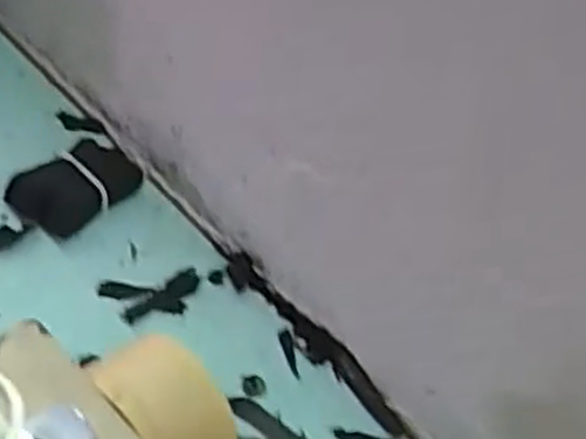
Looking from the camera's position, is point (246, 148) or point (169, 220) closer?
point (246, 148)

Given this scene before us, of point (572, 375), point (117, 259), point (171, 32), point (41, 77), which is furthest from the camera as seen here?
point (41, 77)

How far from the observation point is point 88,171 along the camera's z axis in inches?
20.13

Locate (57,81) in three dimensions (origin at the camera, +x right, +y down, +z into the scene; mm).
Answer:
(-164, -97, 577)

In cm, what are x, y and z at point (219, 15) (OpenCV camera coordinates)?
(-3.9, -10.7, 43.7)

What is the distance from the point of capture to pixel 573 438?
41.1 cm

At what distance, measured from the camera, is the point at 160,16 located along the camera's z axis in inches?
17.81

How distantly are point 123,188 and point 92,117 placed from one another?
64mm

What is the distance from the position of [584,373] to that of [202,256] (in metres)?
0.24

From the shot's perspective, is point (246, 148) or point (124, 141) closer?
point (246, 148)

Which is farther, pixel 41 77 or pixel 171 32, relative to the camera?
pixel 41 77

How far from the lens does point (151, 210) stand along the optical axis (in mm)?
540

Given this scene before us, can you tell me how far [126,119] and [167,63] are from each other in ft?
0.24

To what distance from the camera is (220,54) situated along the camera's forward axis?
46.0 cm

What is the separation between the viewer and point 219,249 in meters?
0.54

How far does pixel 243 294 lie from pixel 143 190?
9.8cm

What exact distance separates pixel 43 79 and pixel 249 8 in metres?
0.21

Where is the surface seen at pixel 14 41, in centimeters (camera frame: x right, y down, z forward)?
(-19.9, -12.7, 58.8)

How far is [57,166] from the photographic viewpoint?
513 mm

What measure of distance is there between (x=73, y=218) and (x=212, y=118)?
0.11 m

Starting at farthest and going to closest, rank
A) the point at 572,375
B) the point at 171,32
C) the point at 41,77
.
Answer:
the point at 41,77, the point at 171,32, the point at 572,375

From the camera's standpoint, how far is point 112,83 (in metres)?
0.54

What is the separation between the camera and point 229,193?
0.51m
